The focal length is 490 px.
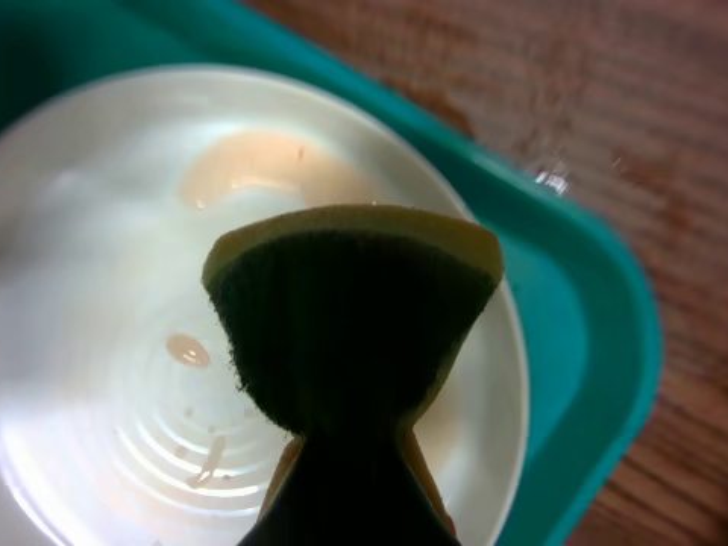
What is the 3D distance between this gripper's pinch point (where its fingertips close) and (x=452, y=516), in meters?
0.07

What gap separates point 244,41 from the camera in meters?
0.14

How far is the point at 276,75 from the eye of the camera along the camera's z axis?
0.15 m

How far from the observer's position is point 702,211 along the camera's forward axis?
15.3 cm

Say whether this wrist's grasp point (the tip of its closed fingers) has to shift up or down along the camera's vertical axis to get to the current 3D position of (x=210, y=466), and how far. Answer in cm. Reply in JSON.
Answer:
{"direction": "down", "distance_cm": 3.0}

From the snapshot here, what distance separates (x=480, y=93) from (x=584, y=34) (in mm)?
36

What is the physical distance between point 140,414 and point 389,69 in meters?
0.14

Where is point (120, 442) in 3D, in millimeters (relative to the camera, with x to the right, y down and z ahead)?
(-82, 57, 162)

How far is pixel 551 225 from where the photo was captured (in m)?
0.14

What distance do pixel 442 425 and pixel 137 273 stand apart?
0.11 m

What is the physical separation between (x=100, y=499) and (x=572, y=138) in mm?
195

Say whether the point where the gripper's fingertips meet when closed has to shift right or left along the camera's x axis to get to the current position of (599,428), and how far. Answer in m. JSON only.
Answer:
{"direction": "right", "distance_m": 0.072}

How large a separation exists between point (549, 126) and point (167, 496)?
17.3 cm

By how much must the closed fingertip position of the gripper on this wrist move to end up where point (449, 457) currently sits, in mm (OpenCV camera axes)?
(29, 22, 57)

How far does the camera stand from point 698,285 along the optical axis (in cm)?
15.5

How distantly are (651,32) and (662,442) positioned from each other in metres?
0.13

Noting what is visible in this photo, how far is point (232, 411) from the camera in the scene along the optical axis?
15.9 centimetres

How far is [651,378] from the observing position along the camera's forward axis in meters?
0.14

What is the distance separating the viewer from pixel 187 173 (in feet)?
0.51

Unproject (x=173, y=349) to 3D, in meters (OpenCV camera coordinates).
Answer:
(-0.062, 0.025, 0.159)

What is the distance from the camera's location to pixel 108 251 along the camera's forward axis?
0.519ft

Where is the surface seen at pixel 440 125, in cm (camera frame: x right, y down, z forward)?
(2.1, -4.1, 13.7)
